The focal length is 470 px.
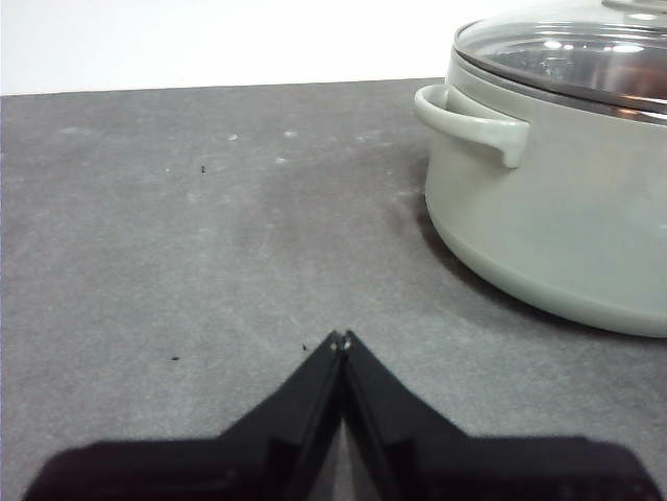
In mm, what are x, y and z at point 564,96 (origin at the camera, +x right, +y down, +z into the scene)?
(104, -72, 222)

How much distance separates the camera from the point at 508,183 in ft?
0.829

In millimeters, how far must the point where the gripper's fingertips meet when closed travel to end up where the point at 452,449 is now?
78

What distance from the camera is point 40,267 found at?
13.11 inches

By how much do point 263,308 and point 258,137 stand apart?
28.9 centimetres

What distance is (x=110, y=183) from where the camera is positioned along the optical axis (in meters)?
0.438

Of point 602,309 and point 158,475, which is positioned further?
point 602,309

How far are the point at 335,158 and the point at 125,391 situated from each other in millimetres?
315

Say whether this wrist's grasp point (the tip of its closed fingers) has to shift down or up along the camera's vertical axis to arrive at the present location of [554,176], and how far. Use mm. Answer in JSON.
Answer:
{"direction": "up", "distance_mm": 63}

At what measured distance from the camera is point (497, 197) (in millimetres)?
261

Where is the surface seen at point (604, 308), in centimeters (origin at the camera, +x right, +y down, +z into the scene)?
(13.9, 3.0, 25.1)

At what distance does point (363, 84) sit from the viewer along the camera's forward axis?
70.8 centimetres

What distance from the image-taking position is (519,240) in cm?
26.2

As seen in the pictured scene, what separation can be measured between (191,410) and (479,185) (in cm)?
19.7

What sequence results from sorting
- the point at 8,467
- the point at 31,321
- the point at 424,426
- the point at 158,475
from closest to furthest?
1. the point at 158,475
2. the point at 424,426
3. the point at 8,467
4. the point at 31,321

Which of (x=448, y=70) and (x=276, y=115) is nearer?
(x=448, y=70)

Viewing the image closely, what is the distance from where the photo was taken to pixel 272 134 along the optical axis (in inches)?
21.40

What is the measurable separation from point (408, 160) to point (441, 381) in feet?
0.937

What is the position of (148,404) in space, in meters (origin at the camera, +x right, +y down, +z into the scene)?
(-0.098, 0.078, 0.242)

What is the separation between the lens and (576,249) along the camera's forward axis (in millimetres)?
243

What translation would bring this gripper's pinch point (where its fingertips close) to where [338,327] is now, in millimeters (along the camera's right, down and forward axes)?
(-2, 20, 156)

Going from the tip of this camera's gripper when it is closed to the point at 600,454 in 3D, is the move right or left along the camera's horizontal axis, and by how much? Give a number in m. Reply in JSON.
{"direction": "right", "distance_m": 0.030}

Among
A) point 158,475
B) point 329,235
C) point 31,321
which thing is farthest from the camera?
point 329,235

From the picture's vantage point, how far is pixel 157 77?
2.203ft

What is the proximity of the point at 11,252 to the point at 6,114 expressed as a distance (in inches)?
13.19

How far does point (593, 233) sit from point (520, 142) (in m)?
0.057

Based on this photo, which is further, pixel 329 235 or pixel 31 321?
pixel 329 235
